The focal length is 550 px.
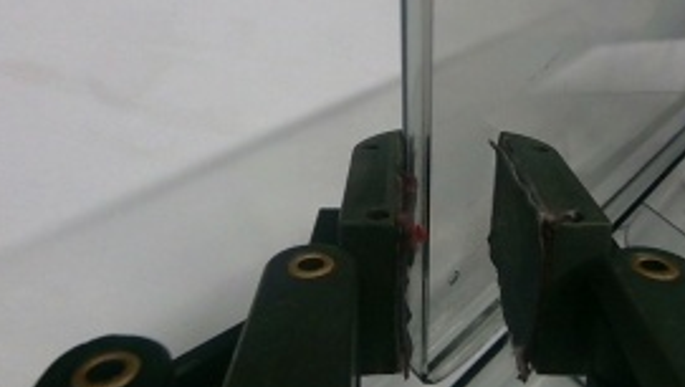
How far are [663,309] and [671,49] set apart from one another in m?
0.13

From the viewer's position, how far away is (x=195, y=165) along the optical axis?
20.1 cm

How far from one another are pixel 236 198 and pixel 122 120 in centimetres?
5.6

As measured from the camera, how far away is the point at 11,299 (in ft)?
0.53

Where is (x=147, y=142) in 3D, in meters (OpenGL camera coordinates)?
(-0.070, 0.019, -0.205)

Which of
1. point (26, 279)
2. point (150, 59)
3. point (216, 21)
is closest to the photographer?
point (26, 279)

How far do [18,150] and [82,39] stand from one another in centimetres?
6.5

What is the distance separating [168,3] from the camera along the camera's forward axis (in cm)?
26.1

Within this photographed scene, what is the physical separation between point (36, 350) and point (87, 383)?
0.361 ft

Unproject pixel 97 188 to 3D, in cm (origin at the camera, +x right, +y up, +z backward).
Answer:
(-8.0, 0.2, -19.0)

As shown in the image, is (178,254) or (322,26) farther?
(322,26)

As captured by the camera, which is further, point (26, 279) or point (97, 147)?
point (97, 147)

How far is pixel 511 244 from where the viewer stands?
83mm

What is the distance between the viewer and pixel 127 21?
0.25 m

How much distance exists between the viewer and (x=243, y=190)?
19.7cm

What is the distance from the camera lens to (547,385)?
163 mm

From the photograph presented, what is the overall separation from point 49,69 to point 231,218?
10.1cm

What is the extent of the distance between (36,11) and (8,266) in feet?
0.42

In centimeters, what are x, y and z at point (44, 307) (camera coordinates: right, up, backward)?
(-8.2, -3.1, -16.2)

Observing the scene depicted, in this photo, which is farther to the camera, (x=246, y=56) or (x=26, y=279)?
(x=246, y=56)

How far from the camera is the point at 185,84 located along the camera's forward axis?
227 mm

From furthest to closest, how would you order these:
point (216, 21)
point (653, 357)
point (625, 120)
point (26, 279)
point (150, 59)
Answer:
point (216, 21), point (150, 59), point (26, 279), point (625, 120), point (653, 357)

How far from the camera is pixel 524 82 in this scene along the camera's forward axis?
9.0 centimetres
